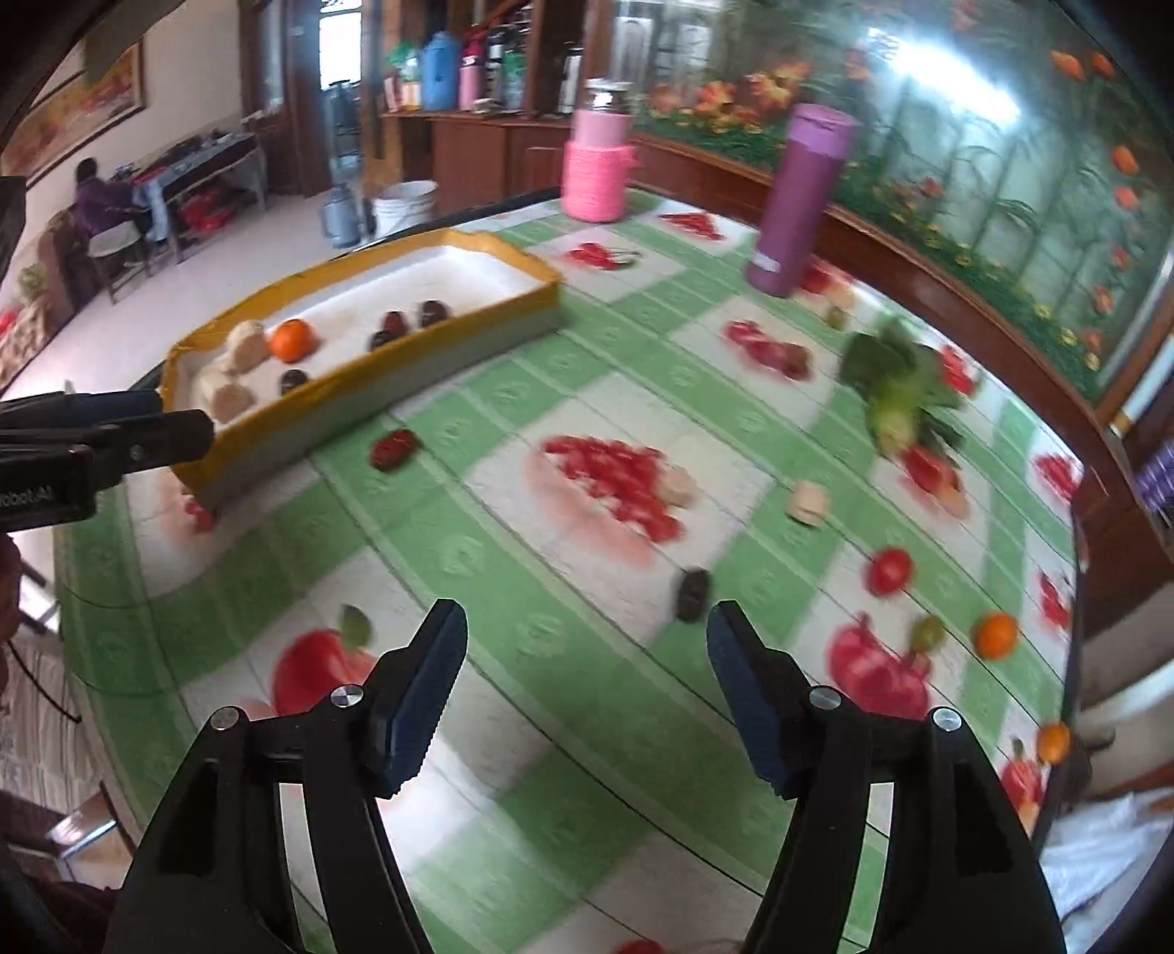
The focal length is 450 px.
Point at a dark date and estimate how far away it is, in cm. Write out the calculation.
Pixel: (694, 593)
Edge pixels: (689, 624), (696, 566)
Span in the image = √((696 - 689)² + (624 - 566)²) = 58 px
Physical span ≈ 2.8 cm
Distance = focal length × physical span / span in the image = 450 × 2.8 / 58 = 21.7 cm
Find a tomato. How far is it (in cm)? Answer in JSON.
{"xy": [890, 571], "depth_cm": 21.4}
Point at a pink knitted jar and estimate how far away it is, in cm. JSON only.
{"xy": [599, 173], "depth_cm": 42.2}
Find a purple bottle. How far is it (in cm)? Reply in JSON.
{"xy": [800, 199], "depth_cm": 33.3}
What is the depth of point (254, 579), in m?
0.192
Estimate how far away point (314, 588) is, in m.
0.195
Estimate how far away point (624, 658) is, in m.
0.198
